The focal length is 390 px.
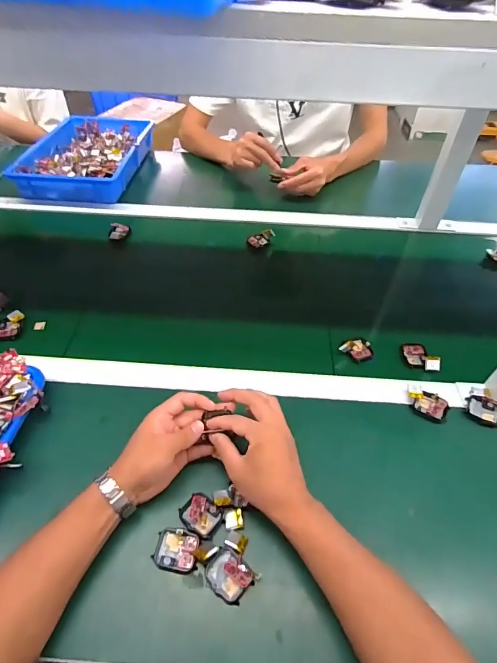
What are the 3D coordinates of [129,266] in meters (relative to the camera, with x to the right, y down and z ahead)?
(-0.243, -0.131, 0.787)

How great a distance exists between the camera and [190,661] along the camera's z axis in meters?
0.353

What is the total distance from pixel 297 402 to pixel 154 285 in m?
0.423

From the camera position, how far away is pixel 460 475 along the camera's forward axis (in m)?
0.482

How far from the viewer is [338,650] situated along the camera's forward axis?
1.177ft

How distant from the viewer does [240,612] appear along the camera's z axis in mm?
381

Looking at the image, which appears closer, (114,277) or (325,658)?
(325,658)

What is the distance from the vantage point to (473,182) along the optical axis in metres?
2.208

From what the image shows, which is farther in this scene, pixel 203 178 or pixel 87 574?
pixel 203 178

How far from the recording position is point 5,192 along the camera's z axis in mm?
906

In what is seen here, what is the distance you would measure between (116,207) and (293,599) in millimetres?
781

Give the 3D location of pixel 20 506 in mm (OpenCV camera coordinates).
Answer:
(-268, 205, 453)

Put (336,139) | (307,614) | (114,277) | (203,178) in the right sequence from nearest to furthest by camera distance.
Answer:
(307,614), (114,277), (203,178), (336,139)

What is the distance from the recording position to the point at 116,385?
546mm

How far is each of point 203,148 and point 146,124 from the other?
0.565 ft

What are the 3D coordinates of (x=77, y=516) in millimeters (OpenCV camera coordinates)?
(-171, 184, 386)

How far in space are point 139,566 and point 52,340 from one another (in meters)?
0.381

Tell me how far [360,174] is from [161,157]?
565 millimetres

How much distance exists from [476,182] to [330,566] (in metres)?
2.451

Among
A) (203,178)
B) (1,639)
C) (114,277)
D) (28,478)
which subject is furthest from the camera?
(203,178)

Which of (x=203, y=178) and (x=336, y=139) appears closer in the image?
(x=203, y=178)

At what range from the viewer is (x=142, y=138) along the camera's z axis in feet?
3.142

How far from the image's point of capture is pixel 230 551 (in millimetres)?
408
